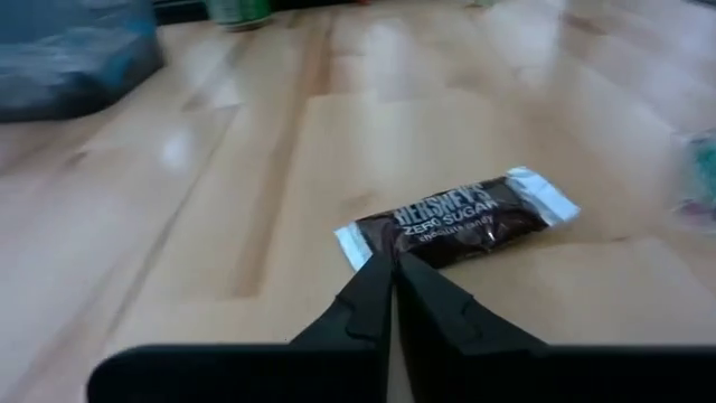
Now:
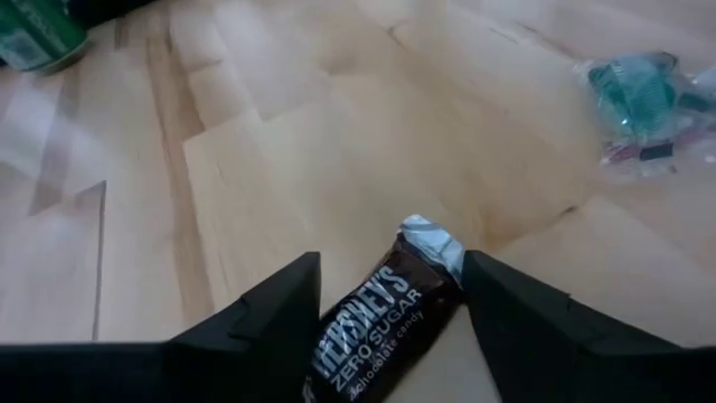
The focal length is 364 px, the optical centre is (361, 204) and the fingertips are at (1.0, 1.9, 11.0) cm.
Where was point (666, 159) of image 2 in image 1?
out of view
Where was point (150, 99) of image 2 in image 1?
[297, 65]
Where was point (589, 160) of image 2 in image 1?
[657, 209]
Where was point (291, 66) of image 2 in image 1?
[417, 73]
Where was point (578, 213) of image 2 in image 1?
[628, 243]
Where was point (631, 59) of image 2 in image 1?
out of view
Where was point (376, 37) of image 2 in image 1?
[501, 72]
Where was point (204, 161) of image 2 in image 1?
[319, 113]
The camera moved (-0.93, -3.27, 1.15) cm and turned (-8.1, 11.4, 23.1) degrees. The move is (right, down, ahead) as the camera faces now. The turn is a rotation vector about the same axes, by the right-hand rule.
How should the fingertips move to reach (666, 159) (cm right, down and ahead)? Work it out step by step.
In image 1: out of view, so can't triangulate
Depth by eye ≈ 10.3 cm
Right of the camera ≈ 8.8 cm
Down from the camera ≈ -1.3 cm
From the fingertips = (right, down, depth) - fingertips = (8.8, -1.3, 10.3) - (1.0, 1.9, 11.0) = (7.8, -3.2, -0.7) cm
Between the fingers? no
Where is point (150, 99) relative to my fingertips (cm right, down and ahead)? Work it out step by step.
In image 1: (297, 65)
Lens distortion: small
Without the rotation = (297, 65) rotated by (8.1, -11.4, -23.1) degrees = (144, 49)
Parallax in y = 49 - 99 = -50 px
Pixels from centre = 49 - 204 = -155 px
Depth = (focal length × move down - pixels from centre × move ahead) / parallax = (364 × (-3.27) - (-155) × 1.15) / (-50) = (-1190.28 - (-178.25)) / (-50) = -1012.03 / (-50) = 20.2 cm
Right of the camera = (x - centre x) × depth / focal length = (150 - 361) × 20.2 / 364 = -11.7 cm
Down from the camera = (y - centre y) × depth / focal length = (99 - 204) × 20.2 / 364 = -5.8 cm
From the fingertips = (right, down, depth) - fingertips = (-11.7, -5.8, 20.2) - (1.0, 1.9, 11.0) = (-12.7, -7.7, 9.2) cm
Between the fingers? no
